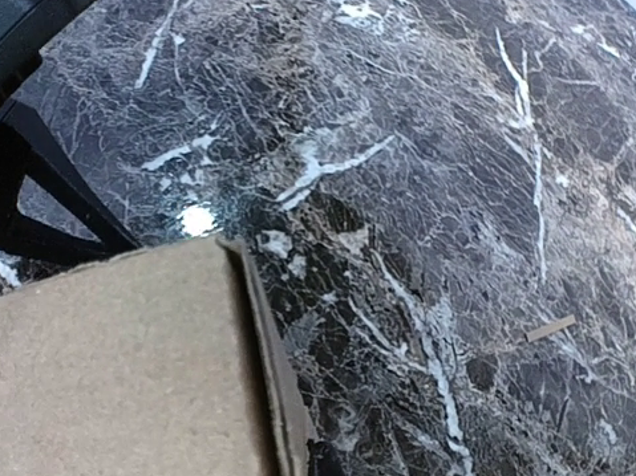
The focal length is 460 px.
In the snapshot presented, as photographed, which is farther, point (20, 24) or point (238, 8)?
point (238, 8)

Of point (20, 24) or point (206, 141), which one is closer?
point (20, 24)

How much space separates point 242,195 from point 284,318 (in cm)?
6.3

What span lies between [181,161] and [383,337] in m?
0.130

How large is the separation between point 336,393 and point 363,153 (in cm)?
11.7

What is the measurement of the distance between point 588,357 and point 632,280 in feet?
0.181

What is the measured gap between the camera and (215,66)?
0.242 m

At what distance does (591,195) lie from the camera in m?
0.228

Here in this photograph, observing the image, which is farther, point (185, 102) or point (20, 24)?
point (185, 102)

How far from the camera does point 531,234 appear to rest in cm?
21.7

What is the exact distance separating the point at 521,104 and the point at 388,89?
0.082 meters

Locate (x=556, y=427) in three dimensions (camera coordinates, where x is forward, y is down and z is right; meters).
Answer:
(0.184, 0.090, 0.114)

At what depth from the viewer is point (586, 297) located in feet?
0.678

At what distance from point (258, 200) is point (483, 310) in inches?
4.67

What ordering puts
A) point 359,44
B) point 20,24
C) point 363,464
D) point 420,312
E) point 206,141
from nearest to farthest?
1. point 20,24
2. point 363,464
3. point 420,312
4. point 206,141
5. point 359,44

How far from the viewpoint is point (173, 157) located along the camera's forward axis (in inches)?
8.69

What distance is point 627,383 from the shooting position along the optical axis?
7.54 inches

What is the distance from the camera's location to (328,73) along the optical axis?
0.244 meters

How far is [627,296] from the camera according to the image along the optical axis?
0.682ft

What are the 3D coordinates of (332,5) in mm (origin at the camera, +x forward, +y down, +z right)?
(264, -148, 10)

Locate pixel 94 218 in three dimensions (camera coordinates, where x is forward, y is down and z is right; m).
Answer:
(0.162, -0.008, -0.086)

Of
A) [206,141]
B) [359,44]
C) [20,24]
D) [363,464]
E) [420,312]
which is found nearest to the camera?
[20,24]

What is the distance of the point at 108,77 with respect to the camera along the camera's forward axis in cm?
23.7
